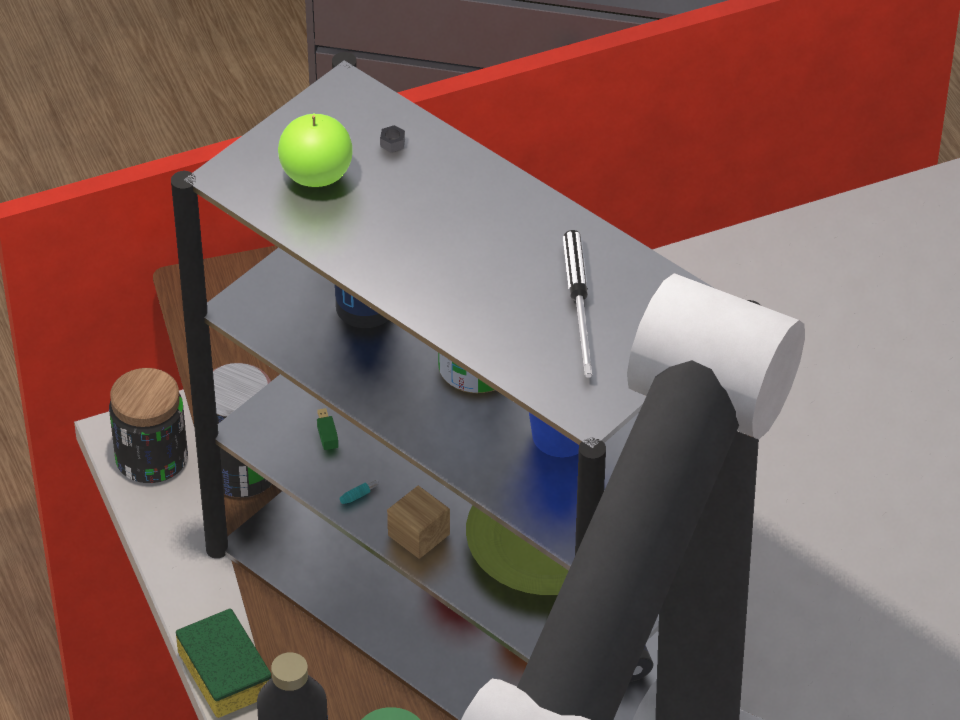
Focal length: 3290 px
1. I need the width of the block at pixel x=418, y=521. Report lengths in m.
0.05 m
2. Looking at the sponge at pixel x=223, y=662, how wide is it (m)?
0.06 m
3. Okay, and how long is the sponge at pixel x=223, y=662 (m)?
0.09 m
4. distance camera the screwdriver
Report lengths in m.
2.57 m
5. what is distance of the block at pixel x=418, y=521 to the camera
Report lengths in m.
2.79 m
